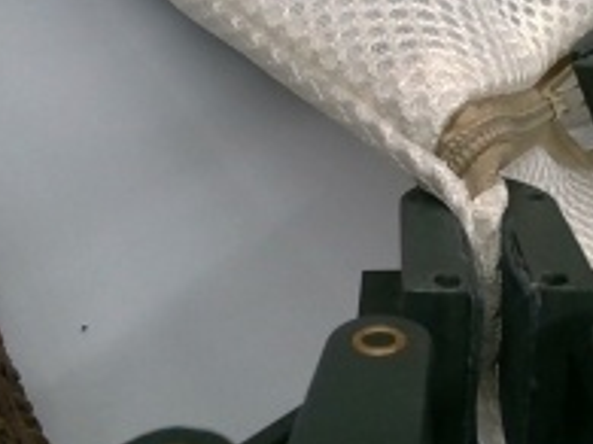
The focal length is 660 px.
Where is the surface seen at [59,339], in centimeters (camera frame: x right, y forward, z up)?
(-4.6, 14.0, -2.3)

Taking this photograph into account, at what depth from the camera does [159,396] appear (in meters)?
0.134

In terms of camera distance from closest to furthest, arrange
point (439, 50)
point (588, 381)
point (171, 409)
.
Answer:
point (588, 381) → point (439, 50) → point (171, 409)

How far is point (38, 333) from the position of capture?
5.55 inches

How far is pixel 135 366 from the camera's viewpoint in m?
0.137

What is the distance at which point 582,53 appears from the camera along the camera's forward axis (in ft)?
0.361

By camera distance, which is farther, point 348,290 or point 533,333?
point 348,290

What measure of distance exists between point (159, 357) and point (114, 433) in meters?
0.016

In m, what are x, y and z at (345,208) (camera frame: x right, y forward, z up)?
(0.012, 0.154, 0.003)

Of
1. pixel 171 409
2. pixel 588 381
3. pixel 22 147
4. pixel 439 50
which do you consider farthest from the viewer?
pixel 22 147

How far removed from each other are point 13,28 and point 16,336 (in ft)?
0.288

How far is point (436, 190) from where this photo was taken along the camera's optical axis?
88 mm

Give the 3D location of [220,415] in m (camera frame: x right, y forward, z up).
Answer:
(-0.014, 0.131, -0.037)

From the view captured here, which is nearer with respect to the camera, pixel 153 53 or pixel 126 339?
pixel 126 339

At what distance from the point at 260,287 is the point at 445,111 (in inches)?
2.64

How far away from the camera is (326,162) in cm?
16.1

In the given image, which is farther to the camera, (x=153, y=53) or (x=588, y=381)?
(x=153, y=53)

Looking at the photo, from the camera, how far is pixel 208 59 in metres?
0.179

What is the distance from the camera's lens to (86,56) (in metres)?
0.179

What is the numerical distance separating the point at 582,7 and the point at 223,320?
0.096 meters

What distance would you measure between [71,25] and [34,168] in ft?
0.154

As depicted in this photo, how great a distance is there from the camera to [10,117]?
0.169 m

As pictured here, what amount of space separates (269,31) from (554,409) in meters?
0.070
